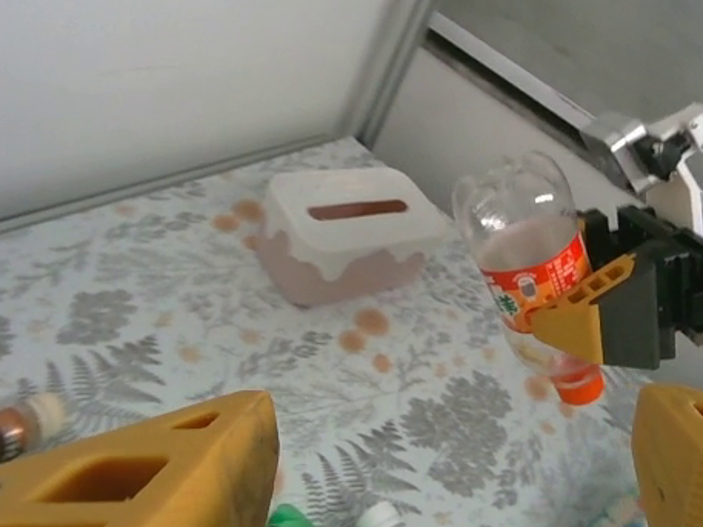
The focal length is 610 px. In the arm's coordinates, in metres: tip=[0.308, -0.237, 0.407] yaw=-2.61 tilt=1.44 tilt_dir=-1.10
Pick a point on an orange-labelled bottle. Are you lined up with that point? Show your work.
Orange-labelled bottle: at (536, 271)
Going straight down, the gripper lands: below the image
Gap right in the image ≈ 0.092 m
Gap up in the image ≈ 0.186 m
Image right, in the arm's axes = (cos(yaw), sin(yaw)) = (cos(-2.61), sin(-2.61)) = (-0.862, -0.507)
Image up, in the arm's axes = (-sin(yaw), cos(yaw)) = (0.507, -0.862)
Move = gap right · image right + gap up · image up = 0.092 · (-0.862, -0.507) + 0.186 · (0.507, -0.862) = (0.015, -0.207) m
Goal = tip + move = (0.308, -0.237) + (0.015, -0.207) = (0.323, -0.444) m
Length of the move = √(0.015² + (-0.207)²) = 0.208 m
Lined up (within 0.02 m)? 0.208 ≥ 0.02, so no
